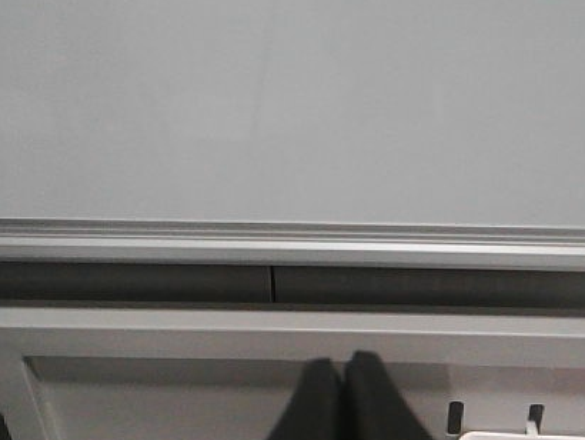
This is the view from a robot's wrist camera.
**Is point (x=96, y=275) at less than 600 millimetres from the camera? Reply YES or NO.**
YES

**From the viewpoint of this shot, is point (x=404, y=265) under 140 millimetres away? Reply YES or NO.**
NO

**distance point (x=495, y=350) and point (x=42, y=330)
Give it in millimeters.**
214

**Distance of point (x=355, y=149) relative to point (x=404, y=265), in millimeters?**
58

**Say how much deeper point (x=223, y=377) sits than point (x=495, y=247). Give it in millimeters.**
65

**Report the depth value at point (x=42, y=330). Give it in millimeters.**
342

**Give me the range from the camera to point (x=355, y=149). Give it in millimeters.**
285

